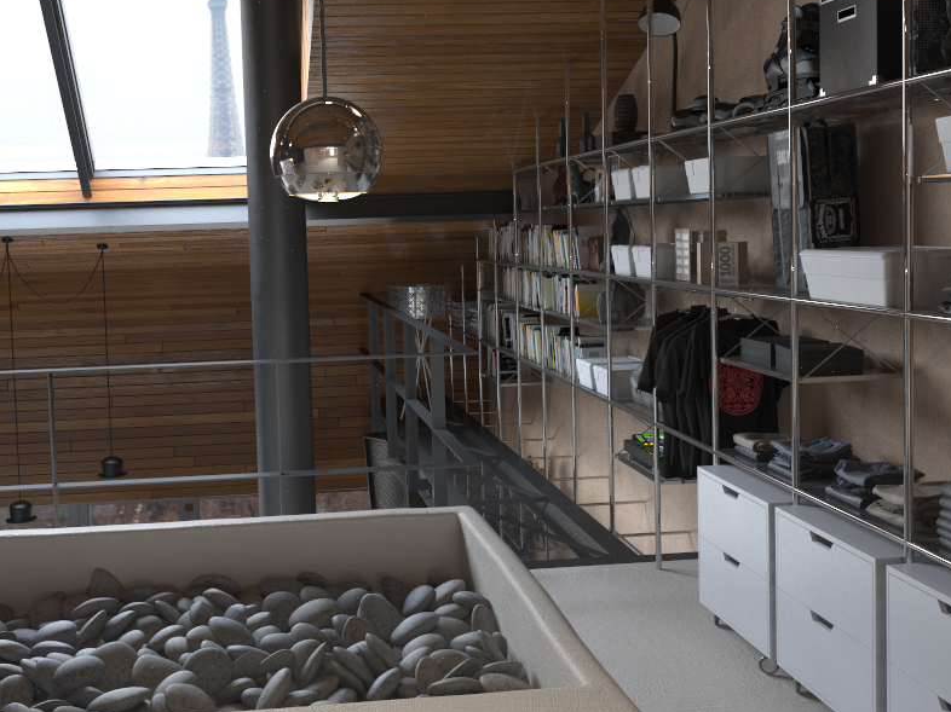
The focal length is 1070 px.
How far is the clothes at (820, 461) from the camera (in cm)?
343.1
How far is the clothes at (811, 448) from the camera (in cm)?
344.5
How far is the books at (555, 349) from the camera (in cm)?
613.9
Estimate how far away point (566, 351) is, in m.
5.83
